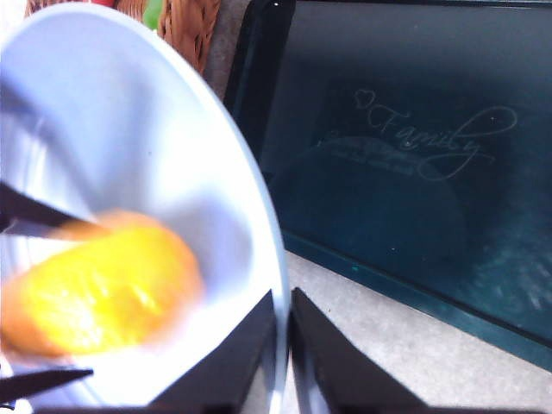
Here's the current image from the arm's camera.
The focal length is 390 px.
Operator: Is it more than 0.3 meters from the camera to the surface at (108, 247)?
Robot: no
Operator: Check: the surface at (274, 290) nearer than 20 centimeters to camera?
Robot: yes
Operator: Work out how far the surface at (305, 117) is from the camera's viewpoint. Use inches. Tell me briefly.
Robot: From where the picture was taken, the surface at (305, 117) is about 9.7 inches away.
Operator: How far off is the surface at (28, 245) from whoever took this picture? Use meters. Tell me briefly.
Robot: The surface at (28, 245) lies at roughly 0.206 meters from the camera.
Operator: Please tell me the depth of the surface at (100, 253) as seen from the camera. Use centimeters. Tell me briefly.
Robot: The surface at (100, 253) appears at a camera distance of 14.3 centimeters.
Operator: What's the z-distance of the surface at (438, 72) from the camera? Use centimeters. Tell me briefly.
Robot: The surface at (438, 72) appears at a camera distance of 20.3 centimeters.
